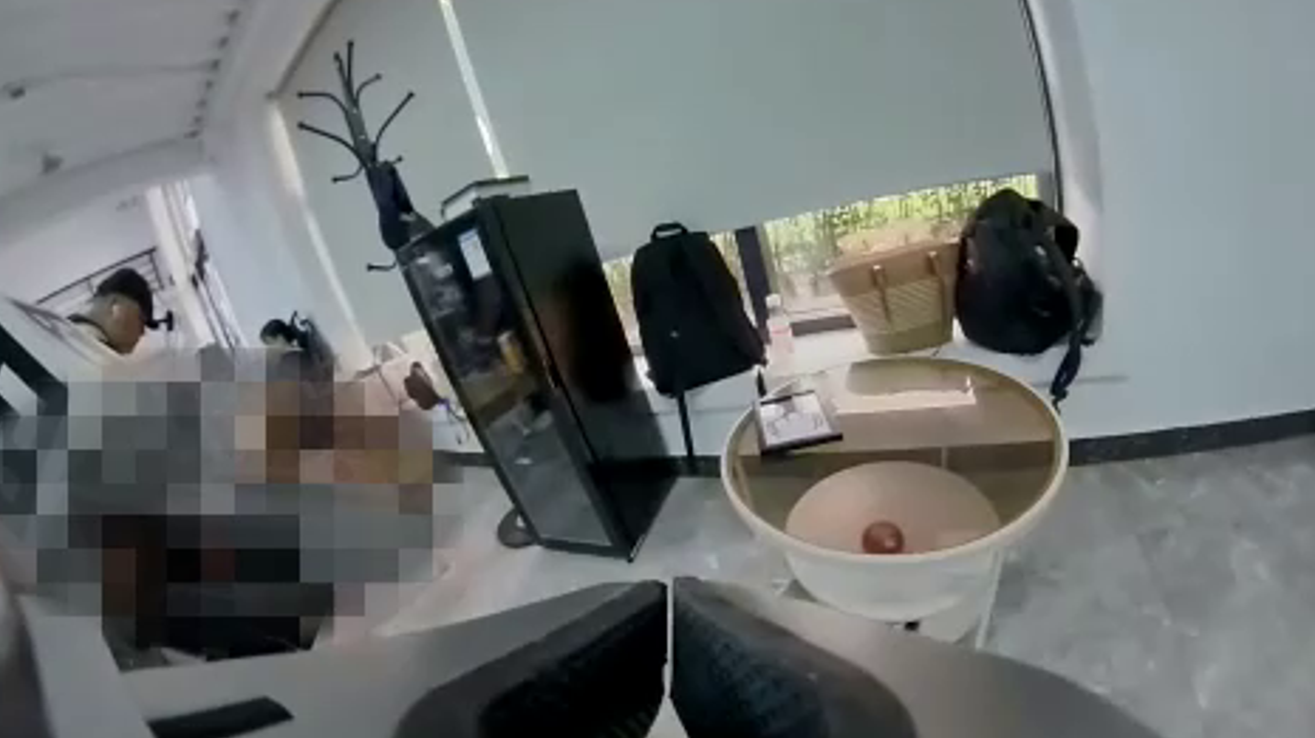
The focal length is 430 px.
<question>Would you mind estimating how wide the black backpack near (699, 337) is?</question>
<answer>About 0.34 meters across.</answer>
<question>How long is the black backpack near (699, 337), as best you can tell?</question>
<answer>It's 0.53 meters long.</answer>
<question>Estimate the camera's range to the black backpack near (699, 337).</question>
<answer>It's 1.34 meters away.</answer>
